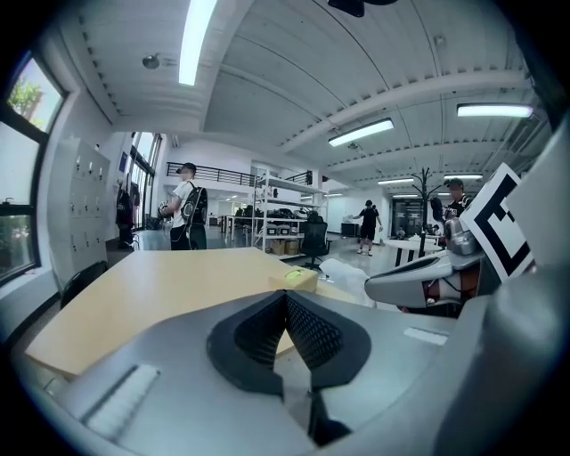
Next: the point at x=407, y=244 or the point at x=210, y=259, which is closer to the camera?
[A] the point at x=210, y=259 [B] the point at x=407, y=244
Answer: A
What distance separates the point at x=322, y=253 from the camera?
[A] 1.11 meters [B] 1.62 meters [C] 2.35 meters
Answer: C
depth of the point at x=323, y=164
[A] 11.88 meters [B] 4.00 meters [C] 6.89 meters [D] 2.32 meters
Answer: B
Distance of the point at x=346, y=203 from camera < 4 meters?
[A] Yes [B] No
Answer: B
Q: distance between the point at x=407, y=244 and the point at x=355, y=117?
[A] 4.86 meters [B] 10.68 meters [C] 23.49 meters [D] 2.21 meters
Answer: D
what depth is the point at x=169, y=272 at
[A] 0.51 meters [B] 0.75 meters
Answer: A
I want to know how far the point at x=355, y=117 is from the camera.
[A] 1.04 meters [B] 0.67 meters [C] 1.62 meters [D] 2.53 meters
Answer: C
